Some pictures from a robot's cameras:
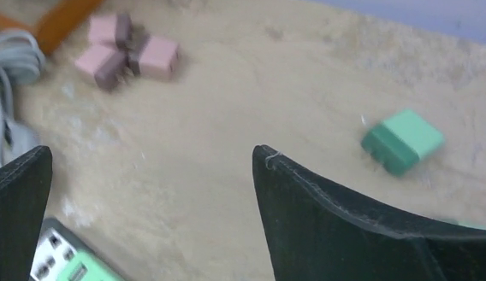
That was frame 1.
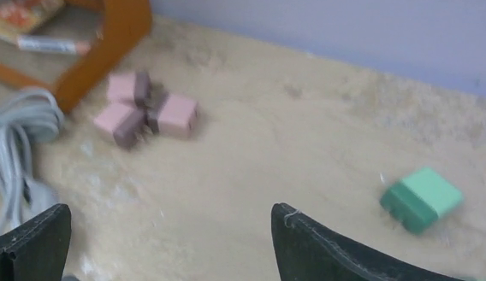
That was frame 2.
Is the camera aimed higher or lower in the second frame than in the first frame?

higher

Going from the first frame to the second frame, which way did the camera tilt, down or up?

up

